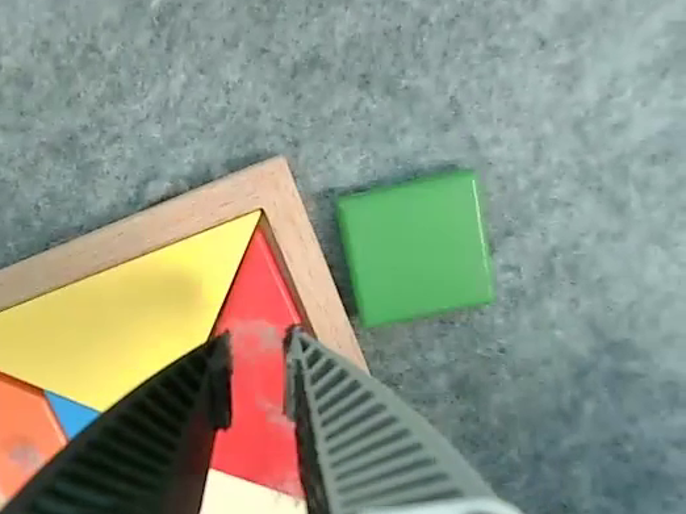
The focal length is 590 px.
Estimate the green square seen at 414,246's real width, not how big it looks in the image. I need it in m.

0.036 m.

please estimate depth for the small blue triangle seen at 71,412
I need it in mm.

166 mm.

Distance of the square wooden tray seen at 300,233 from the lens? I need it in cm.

15.3 cm.

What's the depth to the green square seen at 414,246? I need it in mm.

152 mm.

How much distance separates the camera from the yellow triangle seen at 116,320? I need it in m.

0.159 m.

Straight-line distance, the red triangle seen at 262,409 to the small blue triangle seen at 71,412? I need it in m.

0.053 m.

